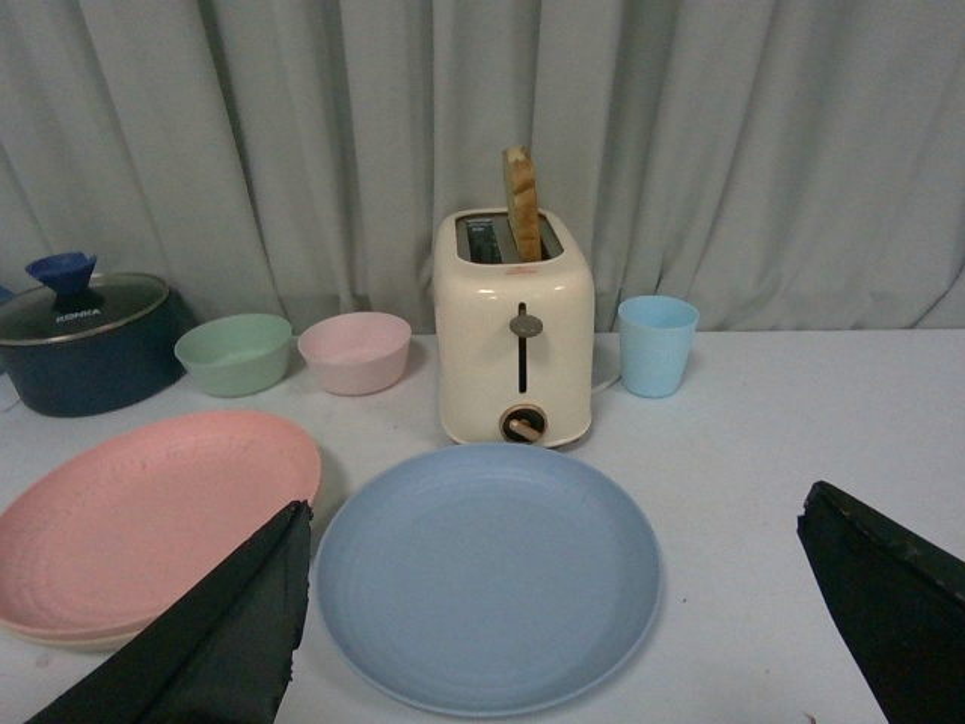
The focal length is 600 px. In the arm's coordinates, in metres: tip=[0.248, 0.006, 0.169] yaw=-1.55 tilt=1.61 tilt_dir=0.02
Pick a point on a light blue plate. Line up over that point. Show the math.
Light blue plate: at (487, 576)
Going straight down, the gripper lands: below the image
Error right in the image: about -0.013 m
Error up in the image: about 0.216 m
Image right, in the arm's axes = (cos(yaw), sin(yaw)) = (cos(-1.55), sin(-1.55)) = (0.021, -1.000)
Image up, in the arm's axes = (-sin(yaw), cos(yaw)) = (1.000, 0.021)
Move = error right * image right + error up * image up = -0.013 * (0.021, -1.000) + 0.216 * (1.000, 0.021) = (0.216, 0.018) m
New position = tip + move = (0.248, 0.006) + (0.216, 0.018) = (0.464, 0.024) m
Length of the move = sqrt(0.216^2 + 0.018^2) = 0.217 m
Lined up before the move (within 0.02 m)? 0.217 >= 0.02, so no
